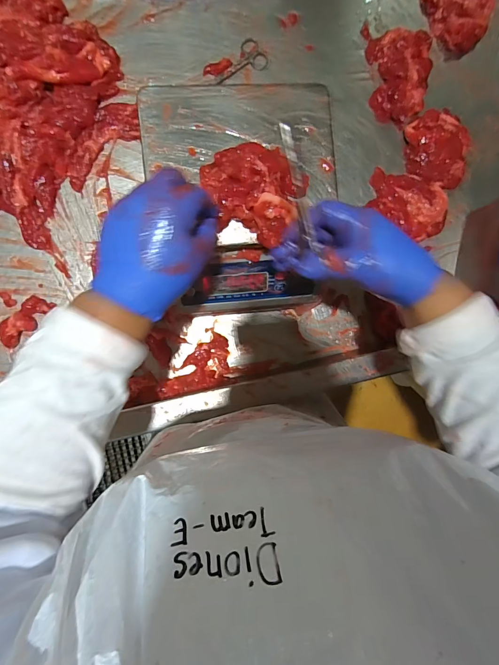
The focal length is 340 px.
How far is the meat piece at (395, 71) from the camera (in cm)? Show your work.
Edge pixels: (399, 27), (399, 127)
Real size ≈ 15.7 cm
Size in the image = 127 - 27 = 100 px
Distance = focal length × real size / size in the image = 340 × 15.7 / 100 = 53.4 cm
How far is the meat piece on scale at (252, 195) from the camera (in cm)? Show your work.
Edge pixels: (263, 145), (263, 246)
Real size ≈ 11.3 cm
Size in the image = 246 - 145 = 101 px
Distance = focal length × real size / size in the image = 340 × 11.3 / 101 = 38.0 cm
